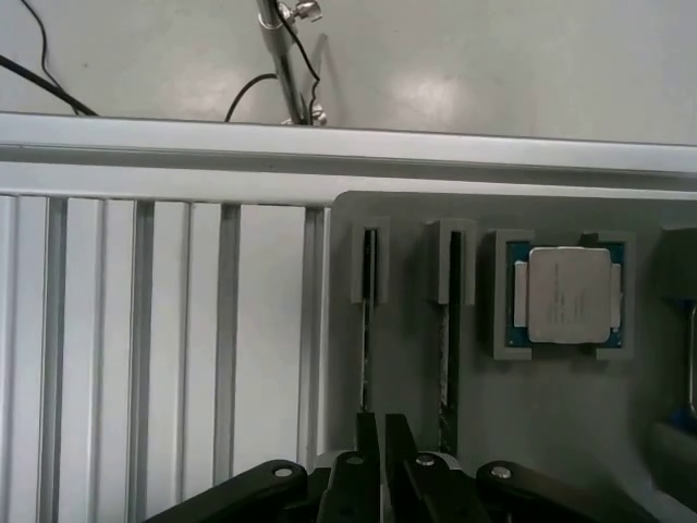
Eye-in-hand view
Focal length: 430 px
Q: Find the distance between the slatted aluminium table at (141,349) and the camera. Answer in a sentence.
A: Seen from the camera, the slatted aluminium table at (141,349) lies at a depth of 20.4 cm.
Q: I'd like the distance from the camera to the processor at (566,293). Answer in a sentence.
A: The processor at (566,293) has a depth from the camera of 18.7 cm.
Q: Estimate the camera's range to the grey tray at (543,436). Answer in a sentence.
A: The distance from the camera to the grey tray at (543,436) is 20.2 cm.
